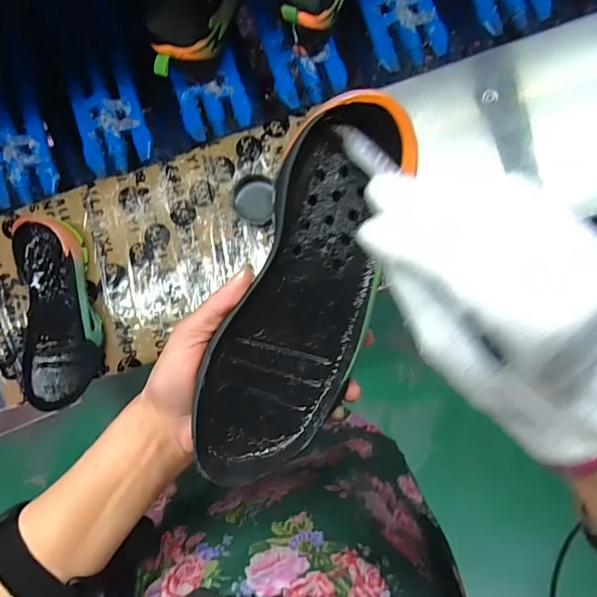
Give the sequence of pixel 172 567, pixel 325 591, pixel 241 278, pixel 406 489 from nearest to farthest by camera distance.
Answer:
1. pixel 241 278
2. pixel 325 591
3. pixel 172 567
4. pixel 406 489

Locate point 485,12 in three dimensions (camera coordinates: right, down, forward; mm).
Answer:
(245, -374, 582)

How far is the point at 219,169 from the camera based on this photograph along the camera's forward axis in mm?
564

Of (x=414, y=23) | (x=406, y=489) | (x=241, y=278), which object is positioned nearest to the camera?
(x=241, y=278)

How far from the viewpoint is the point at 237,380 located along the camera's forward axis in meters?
0.281

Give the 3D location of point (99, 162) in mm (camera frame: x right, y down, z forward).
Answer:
(-272, -185, 608)

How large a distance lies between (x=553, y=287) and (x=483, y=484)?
3.574 feet

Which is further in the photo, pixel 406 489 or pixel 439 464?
pixel 439 464

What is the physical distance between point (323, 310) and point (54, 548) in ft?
0.715

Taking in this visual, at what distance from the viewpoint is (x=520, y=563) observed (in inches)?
40.15

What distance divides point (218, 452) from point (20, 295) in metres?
0.449

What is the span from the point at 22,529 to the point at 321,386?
203 mm

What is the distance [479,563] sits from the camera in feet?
3.604

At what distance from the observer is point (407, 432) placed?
4.045ft

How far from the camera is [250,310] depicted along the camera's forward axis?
0.276 m

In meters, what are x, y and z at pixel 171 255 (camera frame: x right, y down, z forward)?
(-0.163, -0.055, 0.569)

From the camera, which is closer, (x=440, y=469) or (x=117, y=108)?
(x=117, y=108)

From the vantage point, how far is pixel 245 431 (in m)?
0.282

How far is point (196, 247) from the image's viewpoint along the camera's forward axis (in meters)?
0.569

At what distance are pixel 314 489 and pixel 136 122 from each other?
521 millimetres

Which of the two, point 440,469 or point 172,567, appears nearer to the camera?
point 172,567

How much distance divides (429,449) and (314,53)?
1006 mm

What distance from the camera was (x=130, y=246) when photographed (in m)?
0.572
